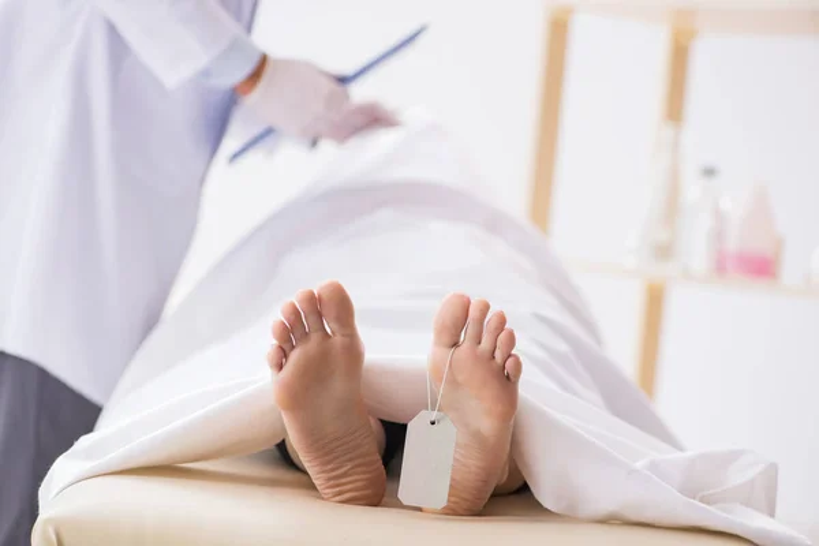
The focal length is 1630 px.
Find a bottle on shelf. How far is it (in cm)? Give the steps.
Pixel: (662, 199)
Edges: (655, 262), (670, 123)
Size in the image = √((670 - 655)² + (262 - 123)²) = 140 px
Real size ≈ 26.2 cm
Distance = focal length × real size / size in the image = 1630 × 26.2 / 140 = 305.0 cm
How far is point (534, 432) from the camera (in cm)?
151.1
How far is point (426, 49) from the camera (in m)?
3.75
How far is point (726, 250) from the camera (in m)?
3.05
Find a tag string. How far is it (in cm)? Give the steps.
Pixel: (444, 380)
Edges: (430, 423), (467, 322)
Size in the image = √((467 - 430)² + (423 - 322)²) = 108 px
Real size ≈ 9.8 cm
Distance = focal length × real size / size in the image = 1630 × 9.8 / 108 = 147.9 cm
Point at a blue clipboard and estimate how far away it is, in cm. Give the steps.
Pixel: (341, 81)
Edges: (228, 160), (426, 27)
Size in the image = √((426 - 228)² + (160 - 27)²) = 239 px
Real size ≈ 32.8 cm
Distance = focal length × real size / size in the image = 1630 × 32.8 / 239 = 223.7 cm
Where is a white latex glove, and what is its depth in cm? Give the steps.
Pixel: (310, 103)
Edges: (255, 86), (396, 123)
Size in the image = √((396 - 255)² + (123 - 86)²) = 146 px
Real size ≈ 19.4 cm
Distance = focal length × real size / size in the image = 1630 × 19.4 / 146 = 216.6 cm
